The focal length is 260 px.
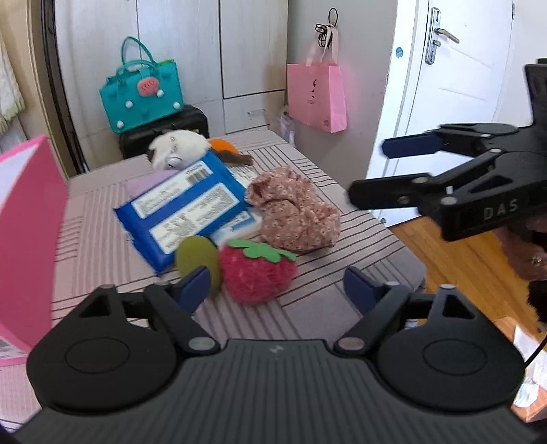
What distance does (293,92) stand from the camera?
3.410 feet

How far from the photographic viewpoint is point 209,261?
0.213 m

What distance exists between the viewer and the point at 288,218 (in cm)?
24.6

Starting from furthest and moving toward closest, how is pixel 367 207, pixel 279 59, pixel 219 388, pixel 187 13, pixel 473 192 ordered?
1. pixel 279 59
2. pixel 187 13
3. pixel 367 207
4. pixel 473 192
5. pixel 219 388

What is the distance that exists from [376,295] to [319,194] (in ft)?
0.788

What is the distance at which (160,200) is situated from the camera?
241 millimetres

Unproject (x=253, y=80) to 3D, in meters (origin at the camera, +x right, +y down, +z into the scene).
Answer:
(-0.108, -0.641, 1.133)

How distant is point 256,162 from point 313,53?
77.5 cm

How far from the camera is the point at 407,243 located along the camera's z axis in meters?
1.164

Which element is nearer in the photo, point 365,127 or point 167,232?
point 167,232

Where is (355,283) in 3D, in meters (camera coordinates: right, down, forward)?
(0.042, 0.038, 0.126)

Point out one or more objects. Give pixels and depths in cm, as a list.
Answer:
- red plush strawberry [256,273]: 19.8 cm
- pink paper bag [316,97]: 92.3 cm
- floral cloth pouch [294,212]: 24.6 cm
- white plush [178,147]: 30.3 cm
- orange plush [222,145]: 35.7 cm
- striped table [308,307]: 21.0 cm

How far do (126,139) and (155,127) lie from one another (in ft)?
0.387

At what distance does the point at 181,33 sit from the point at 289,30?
0.540m

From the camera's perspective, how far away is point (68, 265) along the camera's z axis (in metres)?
0.219

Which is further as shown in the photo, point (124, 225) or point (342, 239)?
point (342, 239)

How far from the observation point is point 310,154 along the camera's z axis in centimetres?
122.0

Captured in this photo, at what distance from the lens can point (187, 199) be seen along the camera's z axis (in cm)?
25.0
